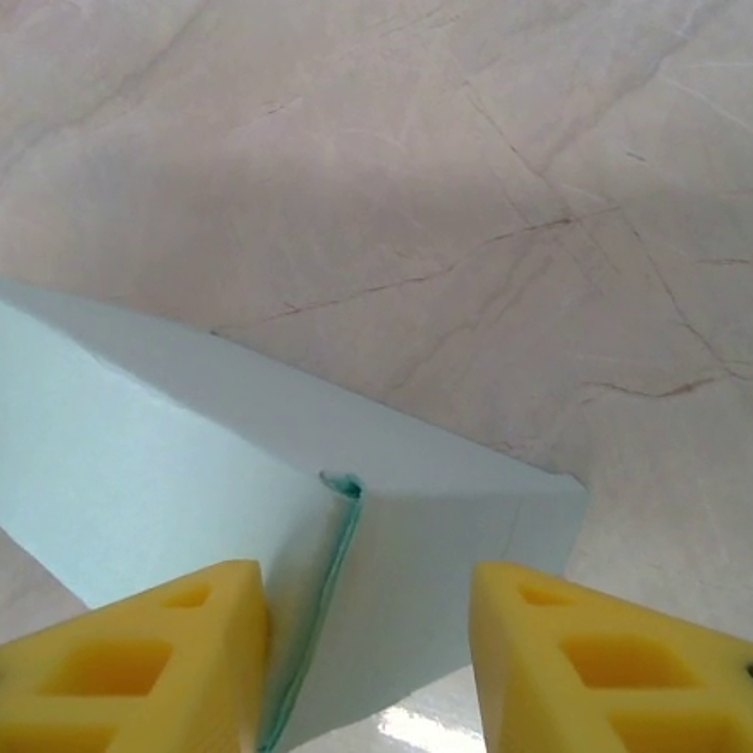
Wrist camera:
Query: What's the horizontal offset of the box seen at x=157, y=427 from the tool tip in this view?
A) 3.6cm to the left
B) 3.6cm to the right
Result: A) 3.6cm to the left
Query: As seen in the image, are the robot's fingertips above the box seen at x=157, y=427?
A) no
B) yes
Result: A) no
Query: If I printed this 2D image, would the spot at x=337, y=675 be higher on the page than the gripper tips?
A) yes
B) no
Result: B) no
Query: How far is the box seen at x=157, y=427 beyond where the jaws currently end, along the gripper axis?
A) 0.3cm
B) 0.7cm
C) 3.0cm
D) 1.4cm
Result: C) 3.0cm
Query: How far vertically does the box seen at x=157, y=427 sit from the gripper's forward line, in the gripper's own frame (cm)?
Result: 0.8cm up
